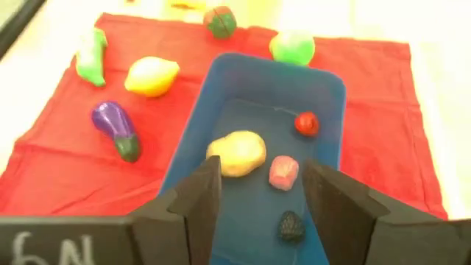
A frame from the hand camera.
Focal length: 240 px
### Could a parallel gripper set to 0.013m close around the small red ball?
No.

### How far off is the small red ball from whoever took this picture in metres? Tell me briefly.
That's 0.251m.

